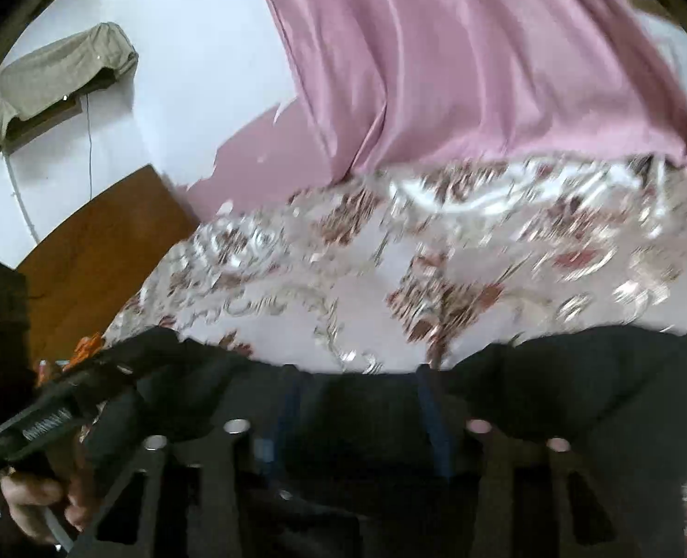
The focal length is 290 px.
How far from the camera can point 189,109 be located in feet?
2.946

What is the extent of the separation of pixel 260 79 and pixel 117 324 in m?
0.960

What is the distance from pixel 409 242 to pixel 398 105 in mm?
506

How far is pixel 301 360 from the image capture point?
25.7 cm

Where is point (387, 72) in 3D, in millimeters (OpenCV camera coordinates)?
(105, -537, 589)

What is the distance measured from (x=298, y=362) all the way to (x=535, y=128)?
72.9cm

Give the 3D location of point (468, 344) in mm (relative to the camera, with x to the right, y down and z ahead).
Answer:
(101, 52, 211)

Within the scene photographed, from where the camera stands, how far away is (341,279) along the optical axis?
1.164 ft

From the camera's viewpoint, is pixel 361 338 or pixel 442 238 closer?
pixel 361 338

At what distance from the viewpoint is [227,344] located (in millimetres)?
298

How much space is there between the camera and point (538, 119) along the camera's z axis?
493mm

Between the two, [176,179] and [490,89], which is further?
[176,179]

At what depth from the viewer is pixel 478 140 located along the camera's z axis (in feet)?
2.095

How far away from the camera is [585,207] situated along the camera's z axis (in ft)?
1.034

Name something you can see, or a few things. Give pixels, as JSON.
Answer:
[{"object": "wooden headboard", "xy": [97, 245]}]

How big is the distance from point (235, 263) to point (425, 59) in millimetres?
711

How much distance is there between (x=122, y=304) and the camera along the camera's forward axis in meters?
0.848

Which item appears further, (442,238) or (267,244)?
(267,244)
